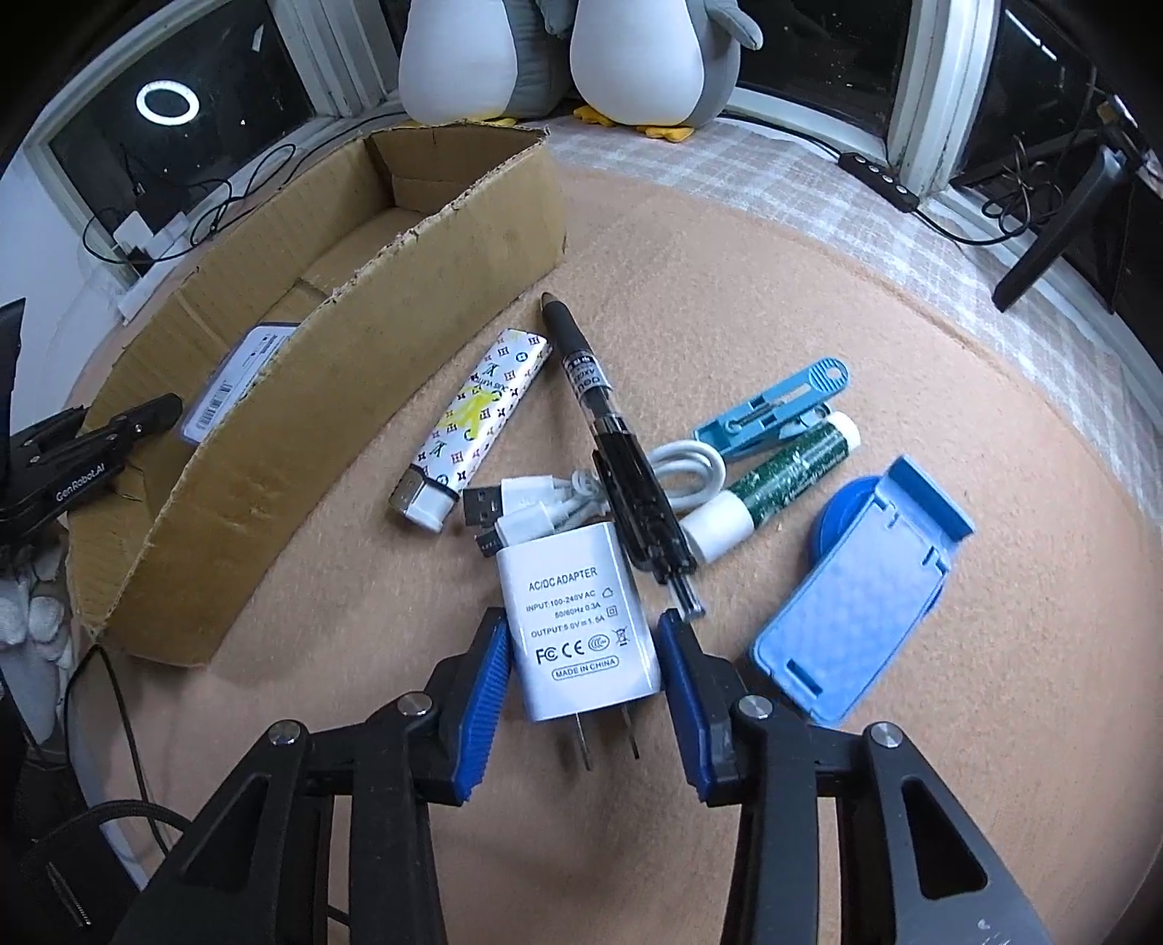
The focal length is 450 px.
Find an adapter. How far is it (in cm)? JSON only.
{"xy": [579, 628], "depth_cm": 10.3}
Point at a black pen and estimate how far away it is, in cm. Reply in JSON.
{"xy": [656, 546], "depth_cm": 11.0}
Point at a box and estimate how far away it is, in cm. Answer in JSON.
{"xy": [393, 247], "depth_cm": 10.9}
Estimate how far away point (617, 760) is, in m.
0.12
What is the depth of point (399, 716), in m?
0.07
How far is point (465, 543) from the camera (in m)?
0.14
